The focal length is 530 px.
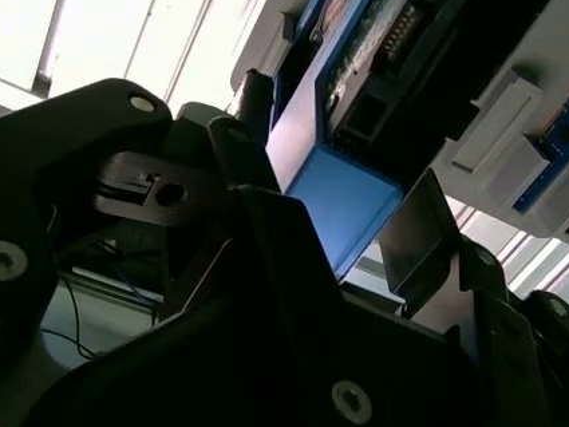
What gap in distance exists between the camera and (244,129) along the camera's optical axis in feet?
0.390

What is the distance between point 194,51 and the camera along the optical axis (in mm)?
254

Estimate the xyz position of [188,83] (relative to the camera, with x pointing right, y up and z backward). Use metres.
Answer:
(-0.048, 0.065, -0.263)

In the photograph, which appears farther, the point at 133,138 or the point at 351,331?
the point at 133,138

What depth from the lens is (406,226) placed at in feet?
0.449

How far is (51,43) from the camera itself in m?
0.253

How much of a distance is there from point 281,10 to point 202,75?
0.053 metres

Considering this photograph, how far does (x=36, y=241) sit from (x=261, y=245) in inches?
1.24

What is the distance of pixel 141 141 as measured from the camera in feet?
0.331

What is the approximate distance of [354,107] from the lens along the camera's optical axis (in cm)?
10.6

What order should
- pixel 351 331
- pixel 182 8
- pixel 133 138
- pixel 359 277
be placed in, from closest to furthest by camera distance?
pixel 351 331 < pixel 133 138 < pixel 182 8 < pixel 359 277

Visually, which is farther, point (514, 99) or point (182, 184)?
point (514, 99)

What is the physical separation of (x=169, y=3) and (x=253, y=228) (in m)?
0.191

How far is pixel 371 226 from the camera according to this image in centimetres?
11.7

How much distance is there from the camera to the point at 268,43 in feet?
0.771

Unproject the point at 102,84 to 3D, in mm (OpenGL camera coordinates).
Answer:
(-36, 26, -105)

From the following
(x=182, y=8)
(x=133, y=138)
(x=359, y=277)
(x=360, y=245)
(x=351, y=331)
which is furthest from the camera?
(x=359, y=277)

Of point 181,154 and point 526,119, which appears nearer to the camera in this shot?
point 181,154

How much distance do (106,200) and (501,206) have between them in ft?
0.722

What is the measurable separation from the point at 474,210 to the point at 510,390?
23.8 centimetres

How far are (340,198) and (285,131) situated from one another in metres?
0.037

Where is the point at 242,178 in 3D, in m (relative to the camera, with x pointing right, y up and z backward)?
(-0.008, 0.007, -0.101)

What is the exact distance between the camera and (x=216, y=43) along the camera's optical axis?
251mm
